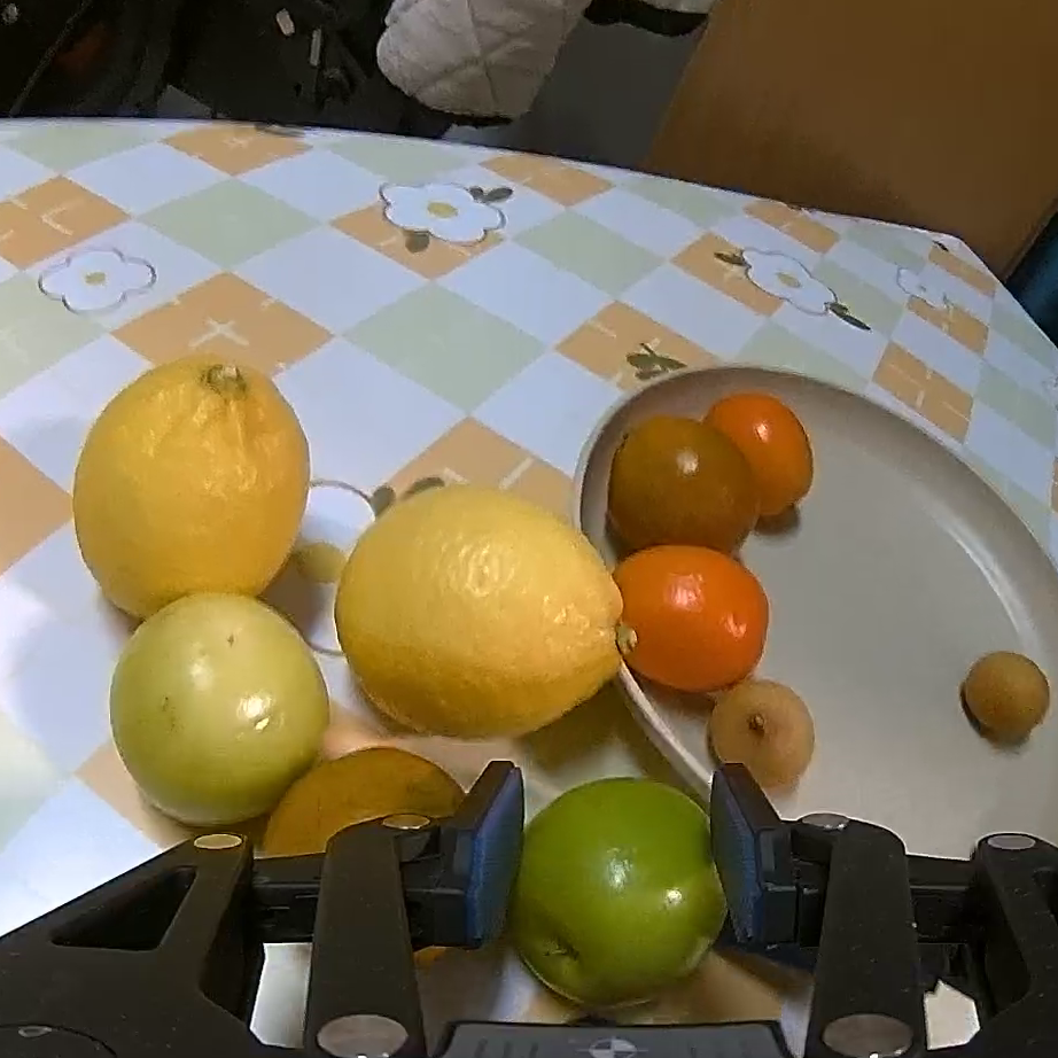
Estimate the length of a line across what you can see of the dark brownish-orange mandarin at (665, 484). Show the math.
Physical size ≈ 4.0 cm
Edges: (607, 484), (752, 484)
Apparent size = 752 - 607 = 145 px
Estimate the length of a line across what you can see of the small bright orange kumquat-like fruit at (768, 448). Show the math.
Physical size ≈ 4.0 cm
Edges: (738, 393), (798, 503)
Apparent size = sqrt((798 - 738)^2 + (503 - 393)^2) = 125 px
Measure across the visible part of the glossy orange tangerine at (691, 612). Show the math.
Physical size ≈ 3.7 cm
Edges: (691, 545), (691, 695)
Apparent size = 695 - 545 = 150 px
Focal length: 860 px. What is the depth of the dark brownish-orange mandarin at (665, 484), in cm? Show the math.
Depth = focal length * physical size / apparent size = 860 * 4.0 / 145 = 23.7 cm
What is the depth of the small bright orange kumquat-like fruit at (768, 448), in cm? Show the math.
Depth = focal length * physical size / apparent size = 860 * 4.0 / 125 = 27.5 cm
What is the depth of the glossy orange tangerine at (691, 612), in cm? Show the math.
Depth = focal length * physical size / apparent size = 860 * 3.7 / 150 = 21.2 cm
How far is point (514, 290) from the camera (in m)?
0.323
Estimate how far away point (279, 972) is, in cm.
14.7
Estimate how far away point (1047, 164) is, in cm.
55.3
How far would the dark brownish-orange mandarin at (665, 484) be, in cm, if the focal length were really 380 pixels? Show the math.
Depth = focal length * physical size / apparent size = 380 * 4.0 / 145 = 10.5 cm
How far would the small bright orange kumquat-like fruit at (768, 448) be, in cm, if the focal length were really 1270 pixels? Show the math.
Depth = focal length * physical size / apparent size = 1270 * 4.0 / 125 = 40.6 cm
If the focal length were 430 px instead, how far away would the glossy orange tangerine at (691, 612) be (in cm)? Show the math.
Depth = focal length * physical size / apparent size = 430 * 3.7 / 150 = 10.6 cm
